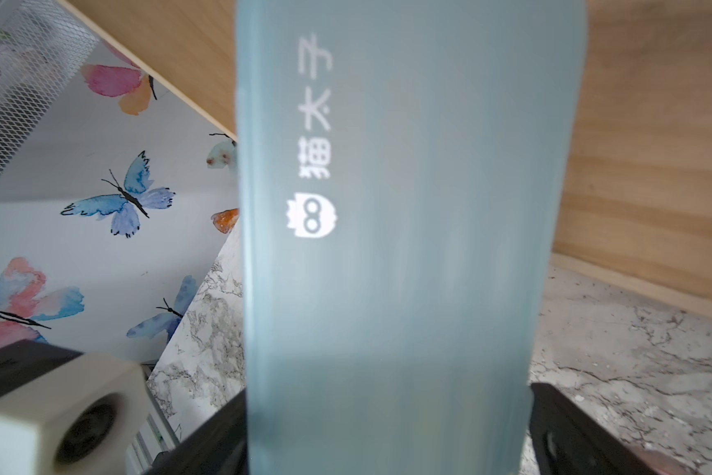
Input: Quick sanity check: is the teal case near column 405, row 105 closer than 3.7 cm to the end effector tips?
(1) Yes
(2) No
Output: 2
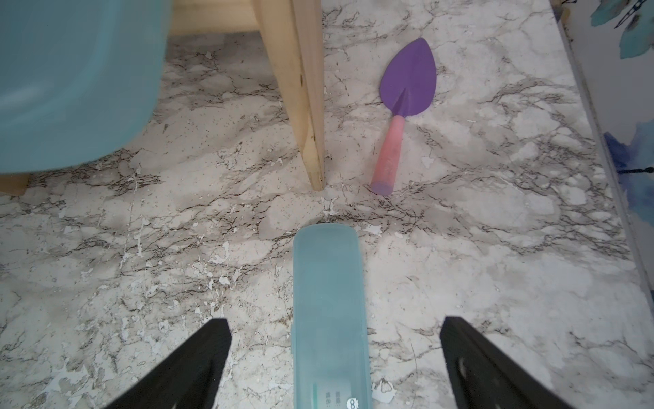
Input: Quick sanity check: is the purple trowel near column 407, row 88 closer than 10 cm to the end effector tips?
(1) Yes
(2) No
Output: 2
